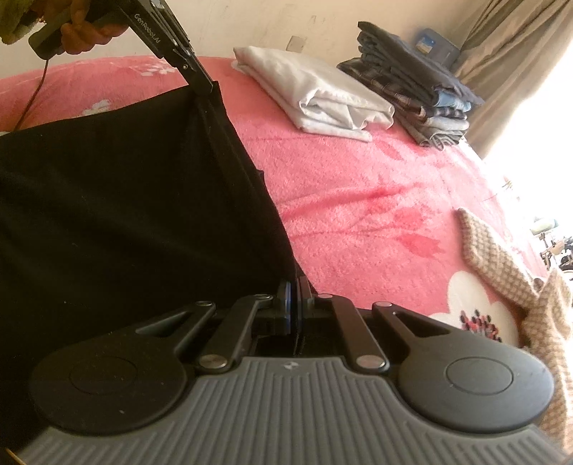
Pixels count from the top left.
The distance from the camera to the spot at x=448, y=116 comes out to 0.432 meters.
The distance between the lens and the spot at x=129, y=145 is 0.190 meters.
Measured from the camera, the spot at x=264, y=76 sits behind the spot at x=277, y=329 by 0.241 meters.
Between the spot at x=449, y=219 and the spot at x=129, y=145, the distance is 0.402 meters.
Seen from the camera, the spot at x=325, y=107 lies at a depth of 0.331 meters.
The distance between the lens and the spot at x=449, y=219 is 0.341 meters.
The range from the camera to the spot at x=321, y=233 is 0.236 meters.
